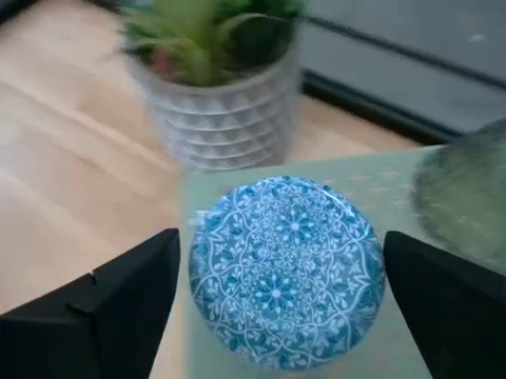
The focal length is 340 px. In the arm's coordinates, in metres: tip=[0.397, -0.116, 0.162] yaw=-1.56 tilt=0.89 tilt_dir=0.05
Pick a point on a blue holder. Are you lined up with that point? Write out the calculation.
Blue holder: pixel (286, 267)
Spot straight below the gripper: (287, 247)
Offset right in the image: about -0.001 m
Offset up in the image: about -0.011 m
Image right, in the arm's axes = (cos(yaw), sin(yaw)) = (cos(-1.56), sin(-1.56)) = (0.011, -1.000)
Image up, in the arm's axes = (-sin(yaw), cos(yaw)) = (1.000, 0.011)
Move = offset right * image right + offset up * image up = -0.001 * (0.011, -1.000) + (-0.011) * (1.000, 0.011) = (-0.011, 0.001) m
Goal = tip + move = (0.397, -0.116) + (-0.011, 0.001) = (0.386, -0.115) m
Length of the move = sqrt((-0.011)^2 + 0.001^2) = 0.011 m
Lined up (within 0.02 m)? 0.011 < 0.02, so yes
